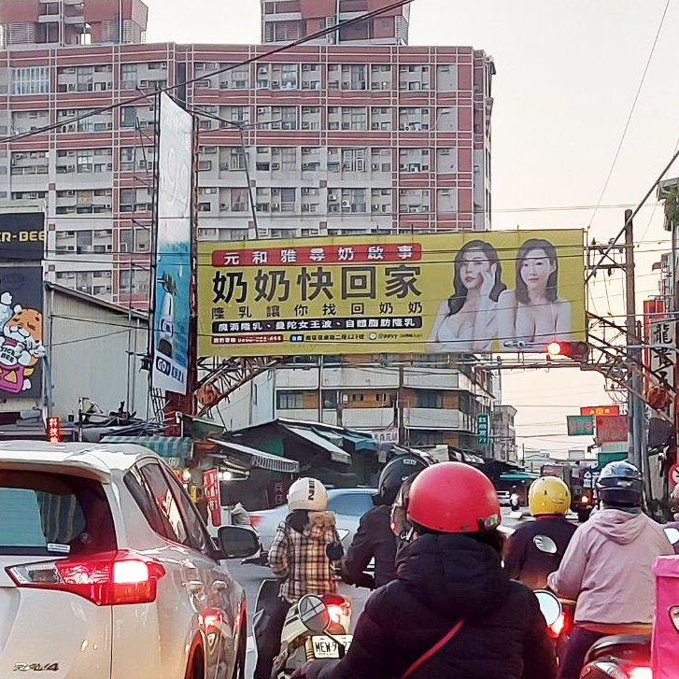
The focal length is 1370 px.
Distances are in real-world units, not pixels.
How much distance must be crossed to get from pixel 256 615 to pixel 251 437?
3991 centimetres

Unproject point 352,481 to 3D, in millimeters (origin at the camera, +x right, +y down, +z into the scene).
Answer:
(538, 5856, 56620)

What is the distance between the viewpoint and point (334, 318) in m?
37.1

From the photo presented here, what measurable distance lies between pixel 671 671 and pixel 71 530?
87.8 inches

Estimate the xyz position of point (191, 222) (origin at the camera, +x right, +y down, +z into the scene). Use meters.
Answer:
(-3.65, -2.89, 33.96)

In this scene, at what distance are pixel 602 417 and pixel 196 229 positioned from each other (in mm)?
35609

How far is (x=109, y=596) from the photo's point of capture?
5.01 metres

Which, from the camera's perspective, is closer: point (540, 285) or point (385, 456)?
point (540, 285)

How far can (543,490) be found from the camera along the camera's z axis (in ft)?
30.4

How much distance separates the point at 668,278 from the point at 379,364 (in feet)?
110

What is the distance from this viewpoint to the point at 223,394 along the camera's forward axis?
3742 cm

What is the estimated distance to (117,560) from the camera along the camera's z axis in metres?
5.08

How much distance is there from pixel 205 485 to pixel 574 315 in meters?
13.7

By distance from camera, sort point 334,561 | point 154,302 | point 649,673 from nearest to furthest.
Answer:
point 649,673 < point 334,561 < point 154,302

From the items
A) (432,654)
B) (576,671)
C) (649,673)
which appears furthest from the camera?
(576,671)

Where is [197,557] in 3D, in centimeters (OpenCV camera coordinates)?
(-69, 106, 667)

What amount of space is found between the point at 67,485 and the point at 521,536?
463 centimetres

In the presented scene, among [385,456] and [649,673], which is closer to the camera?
[649,673]

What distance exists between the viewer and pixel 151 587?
5194mm

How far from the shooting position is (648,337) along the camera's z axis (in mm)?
52150

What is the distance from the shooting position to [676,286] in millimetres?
46651

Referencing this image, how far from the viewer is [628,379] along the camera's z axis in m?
38.2

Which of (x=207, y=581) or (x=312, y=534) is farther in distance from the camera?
(x=312, y=534)
